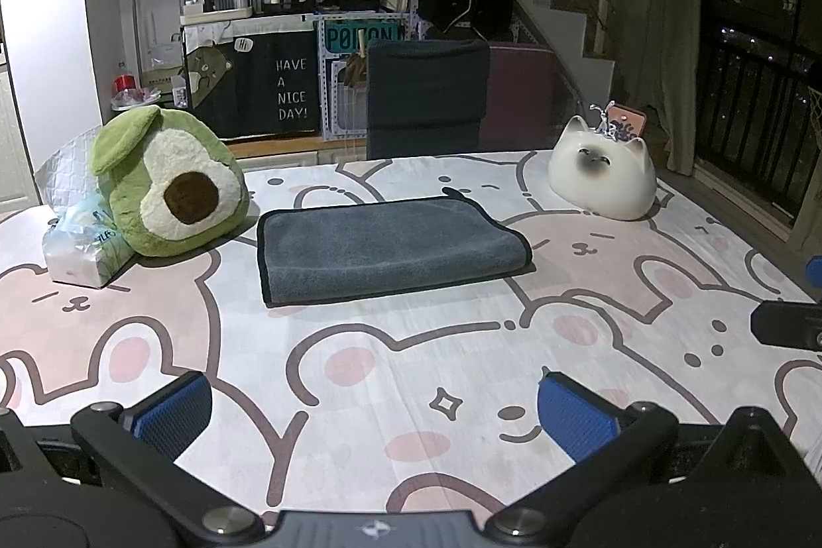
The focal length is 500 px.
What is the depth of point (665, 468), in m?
0.08
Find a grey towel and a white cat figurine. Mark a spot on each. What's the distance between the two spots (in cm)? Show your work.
Grey towel: at (344, 251), depth: about 56.6 cm
White cat figurine: at (606, 176), depth: about 64.3 cm
Difference in the image plane: about 38.0 cm
Depth difference = 64.3 - 56.6 = 7.7 cm
Straight-line distance = sqrt(difference in the image plane^2 + depth difference^2) = sqrt(38.0^2 + 7.7^2) = 38.8 cm
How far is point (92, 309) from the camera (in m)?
0.49
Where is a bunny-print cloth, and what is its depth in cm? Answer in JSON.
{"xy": [396, 401], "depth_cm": 40.0}
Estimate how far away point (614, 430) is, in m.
0.10
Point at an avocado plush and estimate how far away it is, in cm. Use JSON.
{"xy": [171, 182], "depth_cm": 54.3}
